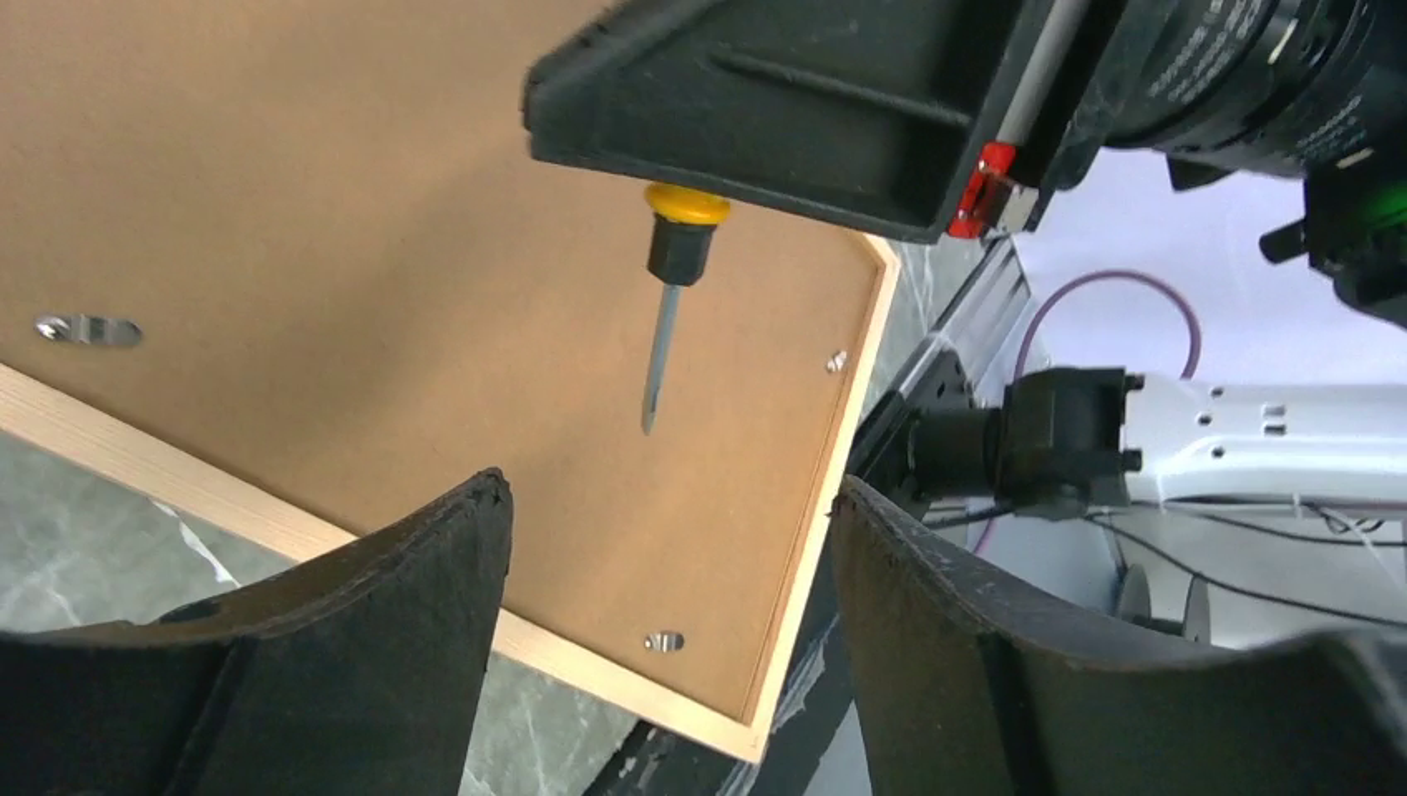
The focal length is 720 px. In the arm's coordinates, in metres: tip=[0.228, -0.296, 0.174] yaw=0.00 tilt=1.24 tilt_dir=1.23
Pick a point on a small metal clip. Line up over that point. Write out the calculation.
Small metal clip: pixel (90, 330)
Where the gripper would land: (386, 511)
Gap right in the picture ≈ -0.090 m
Gap up in the picture ≈ 0.046 m
Picture right, in the arm's axes = (cos(yaw), sin(yaw)) = (cos(0.00), sin(0.00)) = (1.000, 0.000)
Picture up, in the arm's axes = (-sin(yaw), cos(yaw)) = (0.000, 1.000)
Move = gap right × picture right + gap up × picture up = -0.090 × (1.000, 0.000) + 0.046 × (0.000, 1.000) = (-0.090, 0.046) m
New position = tip + move = (0.228, -0.296) + (-0.090, 0.046) = (0.138, -0.250) m
Length of the move = √((-0.090)² + 0.046²) = 0.101 m
Lined up before the move (within 0.02 m)? 0.101 ≥ 0.02, so no
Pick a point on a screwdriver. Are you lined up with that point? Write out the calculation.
Screwdriver: pixel (691, 211)
Where the gripper would land: (386, 511)
Gap right in the picture ≈ -0.006 m, after correcting for the viewing angle (in raw pixels, the point is right of the landing spot)
Gap up in the picture ≈ 0.056 m
Picture right, in the arm's axes = (cos(yaw), sin(yaw)) = (cos(0.00), sin(0.00)) = (1.000, 0.000)
Picture up, in the arm's axes = (-sin(yaw), cos(yaw)) = (0.000, 1.000)
Move = gap right × picture right + gap up × picture up = -0.006 × (1.000, 0.000) + 0.056 × (0.000, 1.000) = (-0.006, 0.056) m
New position = tip + move = (0.228, -0.296) + (-0.006, 0.056) = (0.222, -0.240) m
Length of the move = √((-0.006)² + 0.056²) = 0.056 m
Lined up (within 0.02 m)? 0.056 ≥ 0.02, so no
